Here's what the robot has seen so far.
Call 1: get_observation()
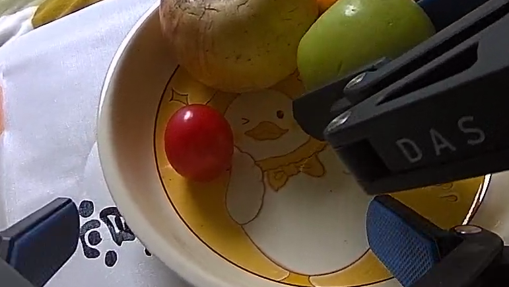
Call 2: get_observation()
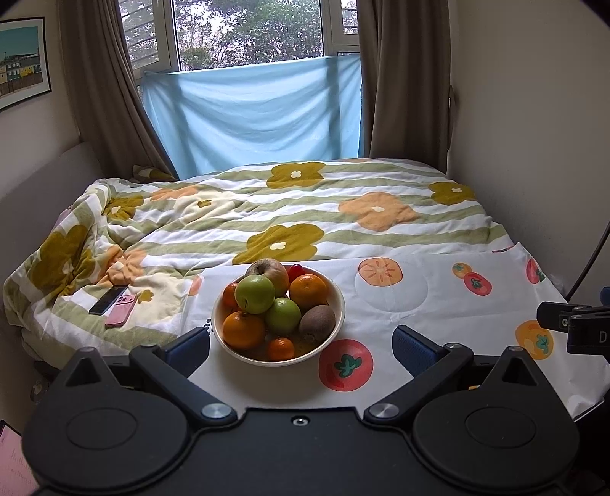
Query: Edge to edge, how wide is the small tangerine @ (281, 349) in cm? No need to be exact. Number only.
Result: 4
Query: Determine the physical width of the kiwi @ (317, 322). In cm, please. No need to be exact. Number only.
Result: 5
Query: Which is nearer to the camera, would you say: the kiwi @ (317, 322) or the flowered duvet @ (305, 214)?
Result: kiwi
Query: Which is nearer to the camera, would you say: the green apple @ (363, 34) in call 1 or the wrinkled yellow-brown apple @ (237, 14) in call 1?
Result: green apple
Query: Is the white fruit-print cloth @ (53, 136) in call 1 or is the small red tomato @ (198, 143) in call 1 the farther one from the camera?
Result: white fruit-print cloth
